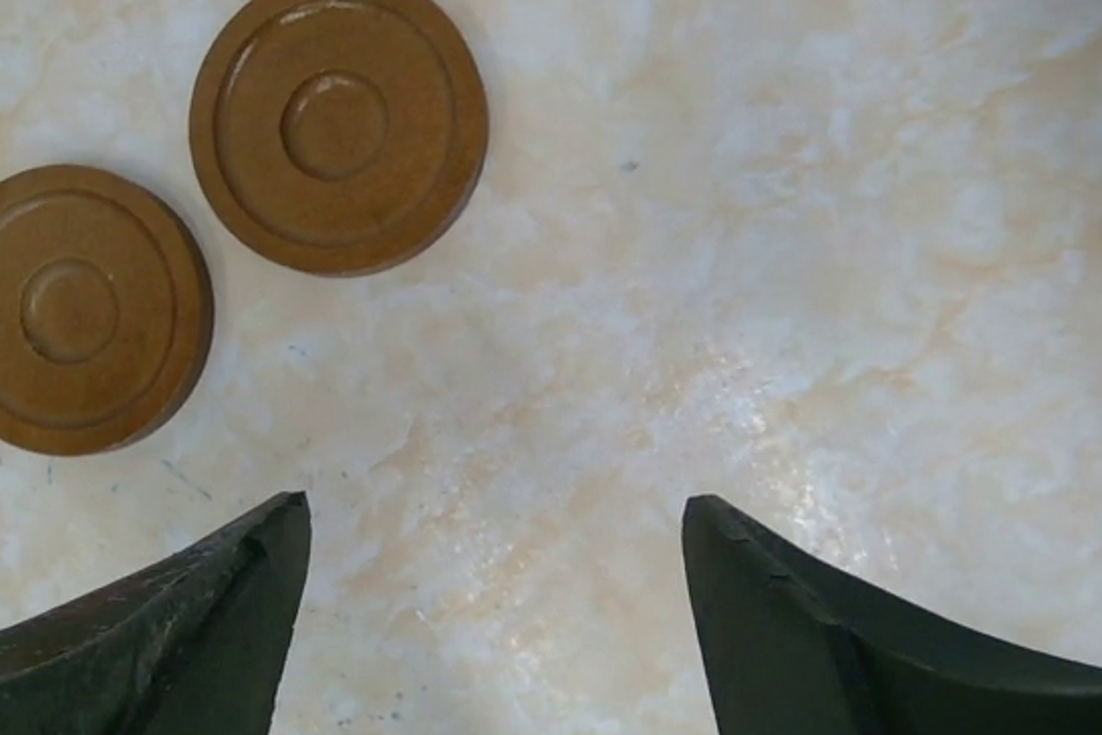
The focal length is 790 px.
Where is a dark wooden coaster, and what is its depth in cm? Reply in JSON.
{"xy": [339, 111], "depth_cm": 28.2}
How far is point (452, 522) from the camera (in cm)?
28.9
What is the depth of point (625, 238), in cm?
28.1
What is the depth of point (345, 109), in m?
0.282
